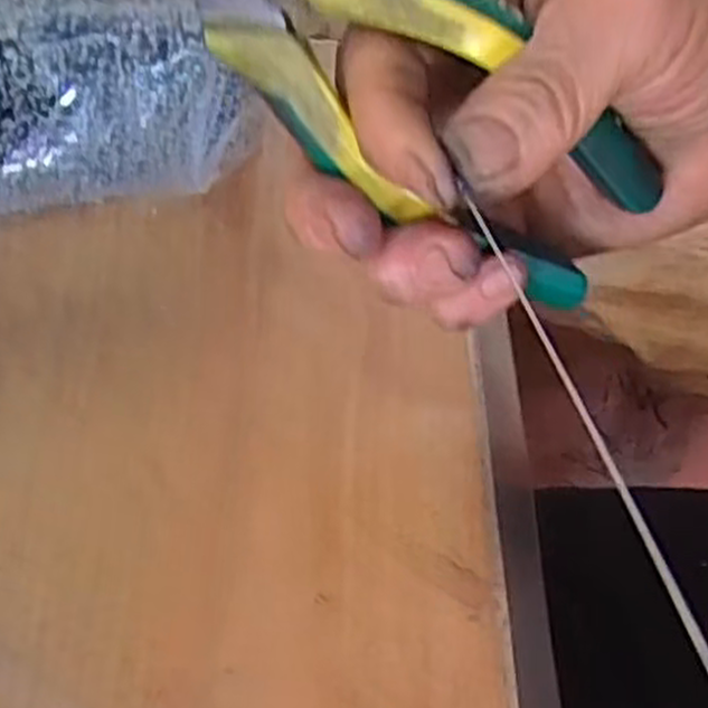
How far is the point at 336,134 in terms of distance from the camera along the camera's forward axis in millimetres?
208

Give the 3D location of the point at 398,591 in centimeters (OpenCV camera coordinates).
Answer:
(1.4, 7.3, 25.9)

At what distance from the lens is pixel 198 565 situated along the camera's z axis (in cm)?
26.2

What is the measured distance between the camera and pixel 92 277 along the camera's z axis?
0.338m

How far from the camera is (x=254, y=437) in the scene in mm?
296

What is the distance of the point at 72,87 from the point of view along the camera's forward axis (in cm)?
31.2

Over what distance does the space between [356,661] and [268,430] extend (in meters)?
0.088

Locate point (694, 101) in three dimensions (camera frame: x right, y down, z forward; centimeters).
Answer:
(8.0, -5.7, 21.7)

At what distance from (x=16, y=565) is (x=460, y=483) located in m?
0.138

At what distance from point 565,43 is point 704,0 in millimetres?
36

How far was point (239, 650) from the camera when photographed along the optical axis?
24.5 cm

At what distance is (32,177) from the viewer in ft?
1.101

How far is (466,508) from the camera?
27.9 cm

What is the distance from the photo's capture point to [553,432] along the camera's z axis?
1.952 ft

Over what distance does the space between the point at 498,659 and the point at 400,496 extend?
62 millimetres

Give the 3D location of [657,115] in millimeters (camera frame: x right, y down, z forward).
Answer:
(73, -54, 221)

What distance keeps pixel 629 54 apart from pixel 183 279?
0.186 meters
